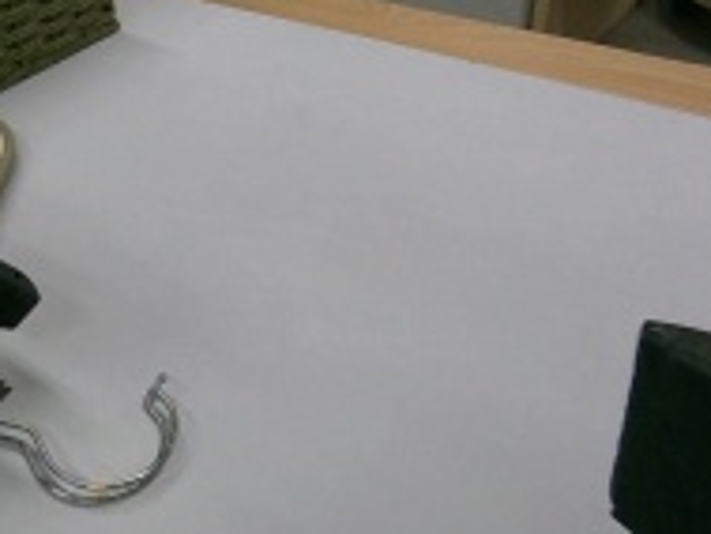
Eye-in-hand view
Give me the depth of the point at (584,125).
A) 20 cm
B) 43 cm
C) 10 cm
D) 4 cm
B) 43 cm
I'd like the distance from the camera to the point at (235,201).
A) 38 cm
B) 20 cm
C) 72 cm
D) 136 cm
A) 38 cm
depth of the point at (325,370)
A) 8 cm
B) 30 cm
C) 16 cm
B) 30 cm
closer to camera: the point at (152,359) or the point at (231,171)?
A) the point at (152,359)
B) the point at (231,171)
A) the point at (152,359)
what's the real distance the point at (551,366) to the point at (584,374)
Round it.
1 cm
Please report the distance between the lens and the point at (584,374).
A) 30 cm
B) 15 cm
A) 30 cm
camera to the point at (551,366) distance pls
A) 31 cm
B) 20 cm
A) 31 cm
